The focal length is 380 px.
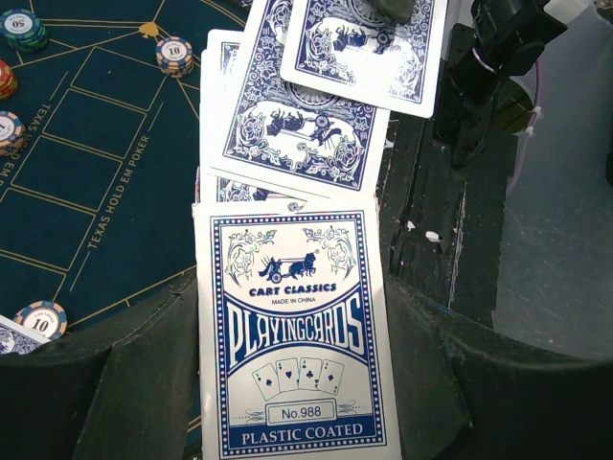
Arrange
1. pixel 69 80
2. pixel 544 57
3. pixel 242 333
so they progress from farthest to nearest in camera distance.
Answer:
1. pixel 544 57
2. pixel 69 80
3. pixel 242 333

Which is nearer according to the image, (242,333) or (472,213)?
(242,333)

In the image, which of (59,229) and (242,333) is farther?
(59,229)

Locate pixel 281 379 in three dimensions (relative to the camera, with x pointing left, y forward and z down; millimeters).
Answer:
(6, 121, 47)

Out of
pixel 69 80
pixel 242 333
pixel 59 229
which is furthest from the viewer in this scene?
pixel 69 80

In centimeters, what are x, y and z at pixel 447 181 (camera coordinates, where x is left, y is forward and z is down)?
(-18.4, 46.3, -6.4)

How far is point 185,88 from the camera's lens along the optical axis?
1.417 feet

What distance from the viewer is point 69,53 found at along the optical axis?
0.420 m

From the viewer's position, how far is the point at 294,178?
0.449ft

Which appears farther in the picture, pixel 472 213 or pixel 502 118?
pixel 502 118

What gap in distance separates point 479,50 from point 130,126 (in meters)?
0.402

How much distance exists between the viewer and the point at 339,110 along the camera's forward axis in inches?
5.70

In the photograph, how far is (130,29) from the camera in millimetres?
442

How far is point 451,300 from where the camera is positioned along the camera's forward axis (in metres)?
0.413

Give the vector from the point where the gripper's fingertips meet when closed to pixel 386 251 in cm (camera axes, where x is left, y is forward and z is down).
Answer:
(-10.1, 27.8, 0.3)

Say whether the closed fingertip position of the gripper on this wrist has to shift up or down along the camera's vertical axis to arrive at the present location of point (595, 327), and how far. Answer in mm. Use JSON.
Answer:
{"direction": "down", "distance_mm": 93}

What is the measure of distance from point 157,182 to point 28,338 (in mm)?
182

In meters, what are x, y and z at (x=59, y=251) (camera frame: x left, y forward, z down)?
(0.231, 0.357, 0.018)

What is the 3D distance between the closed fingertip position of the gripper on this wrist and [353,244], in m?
0.030

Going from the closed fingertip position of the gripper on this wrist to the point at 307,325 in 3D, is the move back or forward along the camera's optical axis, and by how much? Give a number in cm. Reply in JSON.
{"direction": "back", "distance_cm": 2.3}

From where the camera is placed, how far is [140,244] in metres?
0.372

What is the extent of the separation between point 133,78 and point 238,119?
35.7cm

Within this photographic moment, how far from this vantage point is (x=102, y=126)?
40.1 centimetres

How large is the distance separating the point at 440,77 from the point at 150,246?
1.376ft

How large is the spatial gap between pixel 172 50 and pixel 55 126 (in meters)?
0.152

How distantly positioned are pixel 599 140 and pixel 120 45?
647mm

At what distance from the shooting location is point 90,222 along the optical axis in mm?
370
